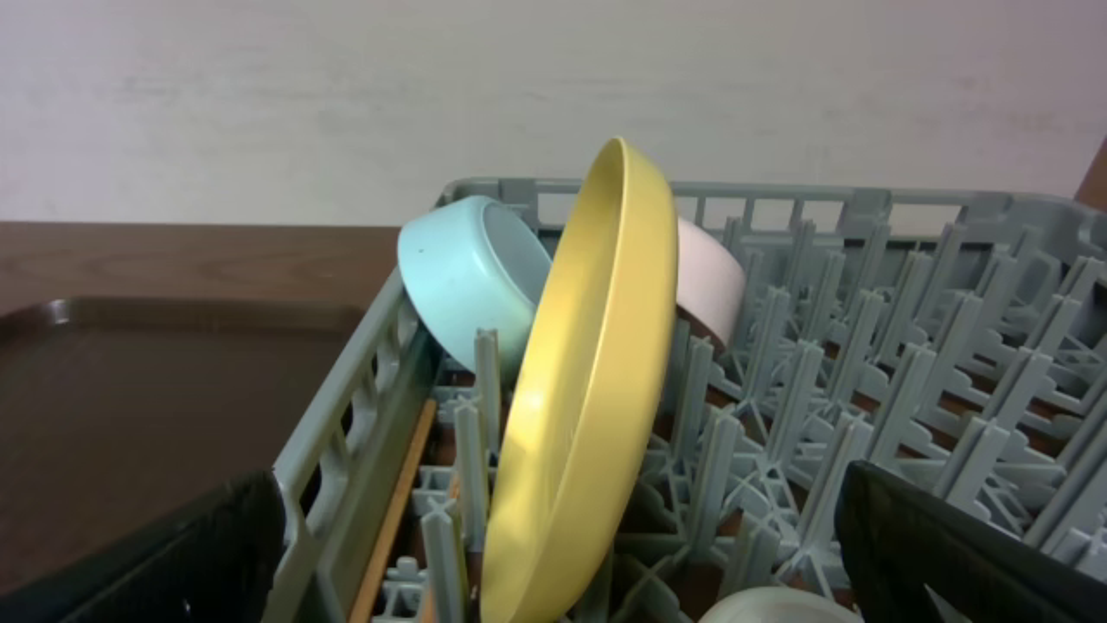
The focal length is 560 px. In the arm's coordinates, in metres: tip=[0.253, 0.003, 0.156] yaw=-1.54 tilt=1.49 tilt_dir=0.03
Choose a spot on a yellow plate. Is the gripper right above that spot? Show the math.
Yellow plate: at (588, 381)
Spot straight below the gripper: below the image
Offset right in the image ≈ 0.010 m
Offset up in the image ≈ 0.047 m
Image right, in the arm's axes = (cos(yaw), sin(yaw)) = (cos(-1.54), sin(-1.54)) = (0.031, -1.000)
Image up, in the arm's axes = (-sin(yaw), cos(yaw)) = (1.000, 0.031)
Move = offset right × image right + offset up × image up = 0.010 × (0.031, -1.000) + 0.047 × (1.000, 0.031) = (0.047, -0.009) m
Target = tip + move = (0.253, 0.003) + (0.047, -0.009) = (0.300, -0.006) m
Distance to move = √(0.047² + (-0.009)²) = 0.048 m
Lined up (within 0.02 m)? 0.048 ≥ 0.02, so no
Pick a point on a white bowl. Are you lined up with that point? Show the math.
White bowl: at (713, 276)
Spot straight below the gripper: below the image
Offset right in the image ≈ 0.092 m
Offset up in the image ≈ 0.224 m
Image right, in the arm's axes = (cos(yaw), sin(yaw)) = (cos(-1.54), sin(-1.54)) = (0.031, -1.000)
Image up, in the arm's axes = (-sin(yaw), cos(yaw)) = (1.000, 0.031)
Move = offset right × image right + offset up × image up = 0.092 × (0.031, -1.000) + 0.224 × (1.000, 0.031) = (0.227, -0.085) m
Target = tip + move = (0.253, 0.003) + (0.227, -0.085) = (0.480, -0.082) m
Distance to move = √(0.227² + (-0.085)²) = 0.242 m
Lined up (within 0.02 m)? 0.242 ≥ 0.02, so no
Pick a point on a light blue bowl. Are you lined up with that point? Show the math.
Light blue bowl: at (467, 276)
Spot straight below the gripper: below the image
Offset right in the image ≈ -0.045 m
Offset up in the image ≈ 0.203 m
Image right, in the arm's axes = (cos(yaw), sin(yaw)) = (cos(-1.54), sin(-1.54)) = (0.031, -1.000)
Image up, in the arm's axes = (-sin(yaw), cos(yaw)) = (1.000, 0.031)
Move = offset right × image right + offset up × image up = -0.045 × (0.031, -1.000) + 0.203 × (1.000, 0.031) = (0.202, 0.051) m
Target = tip + move = (0.253, 0.003) + (0.202, 0.051) = (0.455, 0.054) m
Distance to move = √(0.202² + 0.051²) = 0.208 m
Lined up (within 0.02 m)? 0.208 ≥ 0.02, so no
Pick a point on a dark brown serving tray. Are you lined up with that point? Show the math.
Dark brown serving tray: at (140, 416)
Spot straight below the gripper: below the image
Offset right in the image ≈ -0.263 m
Offset up in the image ≈ 0.208 m
Image right, in the arm's axes = (cos(yaw), sin(yaw)) = (cos(-1.54), sin(-1.54)) = (0.031, -1.000)
Image up, in the arm's axes = (-sin(yaw), cos(yaw)) = (1.000, 0.031)
Move = offset right × image right + offset up × image up = -0.263 × (0.031, -1.000) + 0.208 × (1.000, 0.031) = (0.200, 0.269) m
Target = tip + move = (0.253, 0.003) + (0.200, 0.269) = (0.453, 0.272) m
Distance to move = √(0.200² + 0.269²) = 0.335 m
Lined up (within 0.02 m)? 0.335 ≥ 0.02, so no
